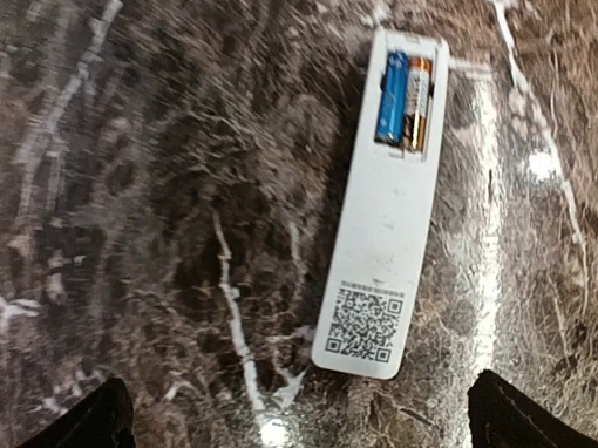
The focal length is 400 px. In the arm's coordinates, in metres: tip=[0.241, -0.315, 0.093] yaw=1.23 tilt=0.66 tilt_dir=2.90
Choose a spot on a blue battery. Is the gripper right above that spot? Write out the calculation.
Blue battery: at (389, 127)
Spot straight below the gripper: (313, 364)
Offset right in the picture ≈ 0.035 m
Offset up in the picture ≈ 0.094 m
Picture right, in the arm's axes = (cos(yaw), sin(yaw)) = (cos(1.23), sin(1.23)) = (0.334, 0.942)
Picture up, in the arm's axes = (-sin(yaw), cos(yaw)) = (-0.942, 0.334)
Move = offset right * picture right + offset up * picture up = 0.035 * (0.334, 0.942) + 0.094 * (-0.942, 0.334) = (-0.077, 0.064) m
Goal = tip + move = (0.241, -0.315) + (-0.077, 0.064) = (0.164, -0.251) m
Length of the move = sqrt((-0.077)^2 + 0.064^2) = 0.100 m
Lined up (within 0.02 m)? 0.100 >= 0.02, so no
